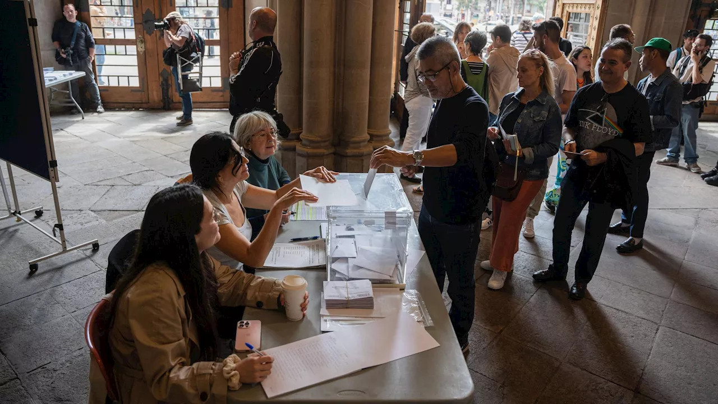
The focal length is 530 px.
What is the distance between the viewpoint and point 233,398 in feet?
4.95

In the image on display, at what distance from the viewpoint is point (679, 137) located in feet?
22.4

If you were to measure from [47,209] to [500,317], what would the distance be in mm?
4149

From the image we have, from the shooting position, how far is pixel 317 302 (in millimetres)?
2002

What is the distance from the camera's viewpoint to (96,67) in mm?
8703

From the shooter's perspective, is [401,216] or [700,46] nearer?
[401,216]

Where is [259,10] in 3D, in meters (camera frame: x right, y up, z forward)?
(-0.78, 1.50, 4.15)

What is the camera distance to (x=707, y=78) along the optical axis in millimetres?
6273

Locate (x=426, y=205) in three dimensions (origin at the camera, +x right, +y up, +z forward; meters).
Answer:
(0.34, -0.02, 2.68)

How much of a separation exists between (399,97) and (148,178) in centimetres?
421

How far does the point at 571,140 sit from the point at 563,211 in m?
0.48

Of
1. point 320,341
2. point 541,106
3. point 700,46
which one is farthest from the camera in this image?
point 700,46

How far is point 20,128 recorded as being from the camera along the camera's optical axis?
3.73 m

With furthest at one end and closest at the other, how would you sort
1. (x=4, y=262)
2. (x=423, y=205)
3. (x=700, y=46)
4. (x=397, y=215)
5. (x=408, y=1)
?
(x=408, y=1) → (x=700, y=46) → (x=4, y=262) → (x=423, y=205) → (x=397, y=215)

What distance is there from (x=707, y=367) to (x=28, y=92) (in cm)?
454

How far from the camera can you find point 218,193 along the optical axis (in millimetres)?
2305

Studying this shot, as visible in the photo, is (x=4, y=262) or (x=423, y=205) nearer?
(x=423, y=205)

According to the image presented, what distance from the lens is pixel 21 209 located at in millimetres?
4848

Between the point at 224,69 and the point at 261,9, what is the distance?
515 centimetres

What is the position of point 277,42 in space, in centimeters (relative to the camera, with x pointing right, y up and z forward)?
(-79, 154, 510)

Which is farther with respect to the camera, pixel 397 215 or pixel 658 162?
pixel 658 162

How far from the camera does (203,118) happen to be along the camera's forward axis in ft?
28.5

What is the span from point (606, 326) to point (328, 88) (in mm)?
3031
